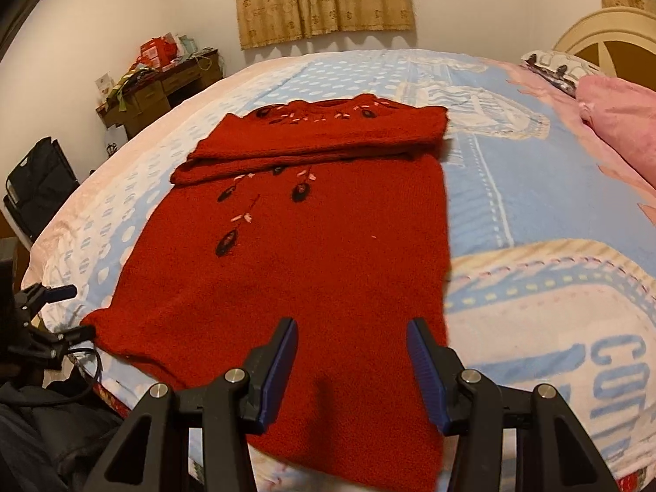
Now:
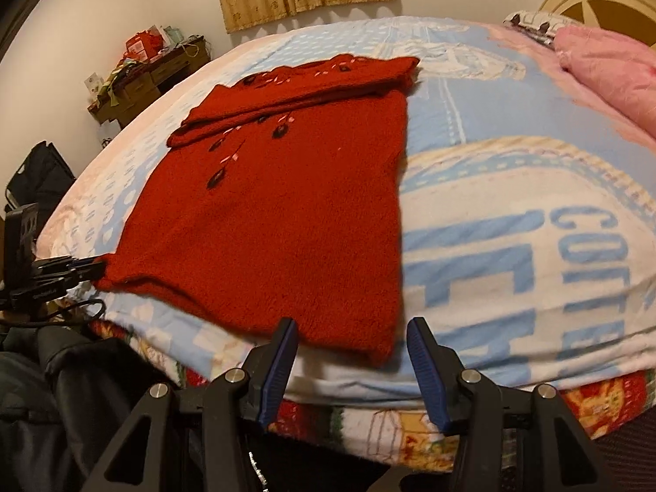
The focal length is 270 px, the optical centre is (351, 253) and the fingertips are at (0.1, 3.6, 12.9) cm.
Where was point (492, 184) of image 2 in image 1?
[541, 310]
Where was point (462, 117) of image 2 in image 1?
[504, 202]
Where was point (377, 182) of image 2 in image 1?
[419, 292]
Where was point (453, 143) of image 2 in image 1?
[500, 245]
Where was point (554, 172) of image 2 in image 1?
[597, 290]
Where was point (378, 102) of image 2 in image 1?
[411, 168]
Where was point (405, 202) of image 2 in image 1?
[452, 325]
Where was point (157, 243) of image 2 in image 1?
[158, 311]
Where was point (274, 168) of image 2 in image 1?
[295, 246]
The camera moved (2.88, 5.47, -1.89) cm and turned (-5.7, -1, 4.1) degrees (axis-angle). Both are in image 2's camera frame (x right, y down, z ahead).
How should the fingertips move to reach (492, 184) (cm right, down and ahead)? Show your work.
In image 1: (541, 310)
Lens distortion: too large to triangulate
Depth by eye ≈ 14.6 cm
Right of the camera ≈ 8.7 cm
Down from the camera ≈ -4.2 cm
Offset = (right, down, depth) - fingertips = (8.7, -4.2, 14.6) - (0.1, 3.6, 12.9) = (8.6, -7.8, 1.7) cm
Between the fingers? no
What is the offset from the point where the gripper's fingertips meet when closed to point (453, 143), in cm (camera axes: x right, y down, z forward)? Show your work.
In image 1: (500, 245)
Lens distortion: too large to triangulate
Depth by eye ≈ 18.8 cm
Right of the camera ≈ 8.0 cm
Down from the camera ≈ -8.7 cm
Offset = (right, down, depth) - fingertips = (8.0, -8.7, 18.8) - (0.1, 3.6, 12.9) = (7.9, -12.3, 5.9) cm
Between the fingers? no
